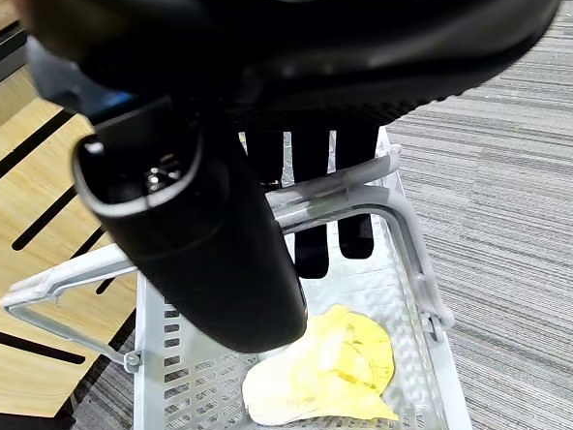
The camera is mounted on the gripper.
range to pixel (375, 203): 94 mm
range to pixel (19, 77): 382 mm
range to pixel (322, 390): 327 mm
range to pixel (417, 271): 118 mm
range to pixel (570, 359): 496 mm
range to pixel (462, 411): 165 mm
